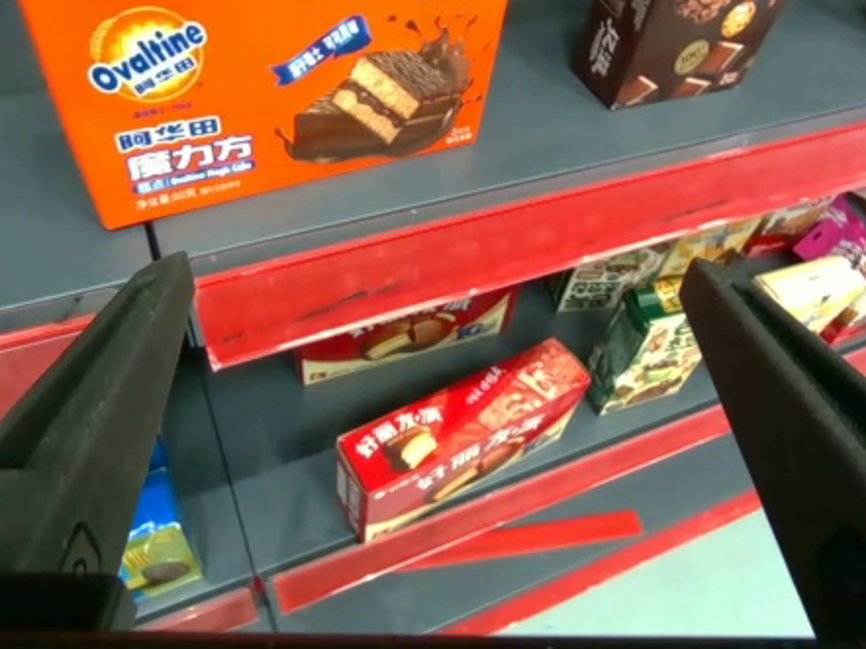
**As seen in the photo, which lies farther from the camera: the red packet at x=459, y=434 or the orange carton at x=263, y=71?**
red packet

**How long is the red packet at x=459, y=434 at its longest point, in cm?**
24.3

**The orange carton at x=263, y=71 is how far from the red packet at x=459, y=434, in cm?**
36.7

